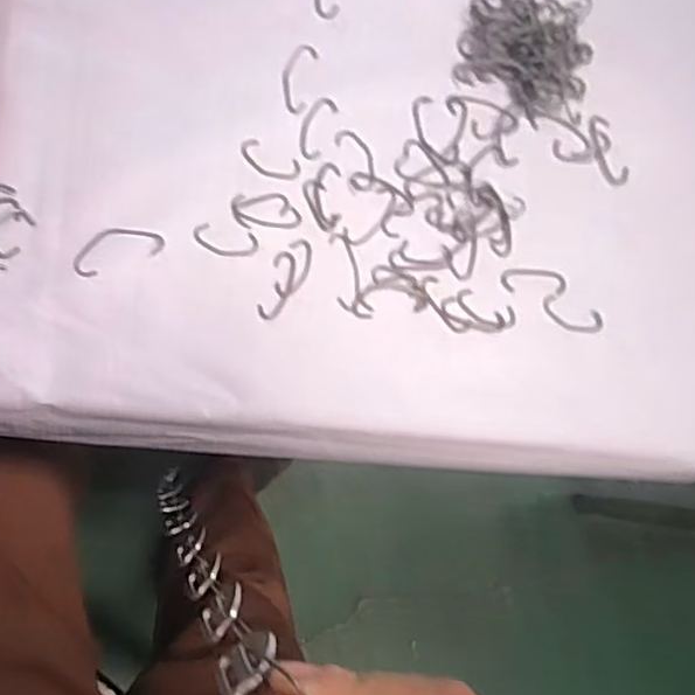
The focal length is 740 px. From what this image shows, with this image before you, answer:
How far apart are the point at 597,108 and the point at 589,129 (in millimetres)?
14

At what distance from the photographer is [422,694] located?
20.1cm

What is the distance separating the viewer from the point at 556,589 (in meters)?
1.330

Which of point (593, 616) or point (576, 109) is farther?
point (593, 616)

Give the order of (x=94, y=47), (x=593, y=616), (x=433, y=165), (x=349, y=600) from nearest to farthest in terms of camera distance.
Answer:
(x=94, y=47) < (x=433, y=165) < (x=349, y=600) < (x=593, y=616)

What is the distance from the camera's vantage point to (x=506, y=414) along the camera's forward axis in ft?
1.367

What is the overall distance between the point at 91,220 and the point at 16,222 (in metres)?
0.037

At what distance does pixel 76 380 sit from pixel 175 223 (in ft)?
0.308

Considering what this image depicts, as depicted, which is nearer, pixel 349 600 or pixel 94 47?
pixel 94 47

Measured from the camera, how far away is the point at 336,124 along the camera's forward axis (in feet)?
1.319

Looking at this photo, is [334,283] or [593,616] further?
[593,616]

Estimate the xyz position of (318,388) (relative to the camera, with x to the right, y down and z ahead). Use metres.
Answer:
(-0.018, 0.021, 0.382)

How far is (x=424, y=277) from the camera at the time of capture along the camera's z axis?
1.333ft

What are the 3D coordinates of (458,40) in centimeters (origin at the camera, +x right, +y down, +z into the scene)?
(5.4, -16.7, 42.9)

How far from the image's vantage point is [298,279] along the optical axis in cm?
38.4

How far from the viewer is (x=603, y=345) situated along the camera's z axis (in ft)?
1.418

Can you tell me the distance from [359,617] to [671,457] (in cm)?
84.0

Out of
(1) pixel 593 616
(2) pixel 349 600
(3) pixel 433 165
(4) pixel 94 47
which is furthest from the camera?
(1) pixel 593 616

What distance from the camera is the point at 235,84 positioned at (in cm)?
38.6

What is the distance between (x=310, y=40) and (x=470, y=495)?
3.110 ft

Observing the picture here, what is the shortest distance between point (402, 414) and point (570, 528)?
993 millimetres

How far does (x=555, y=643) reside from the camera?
1.334 m

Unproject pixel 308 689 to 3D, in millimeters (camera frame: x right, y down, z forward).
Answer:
(-12, 94, 202)
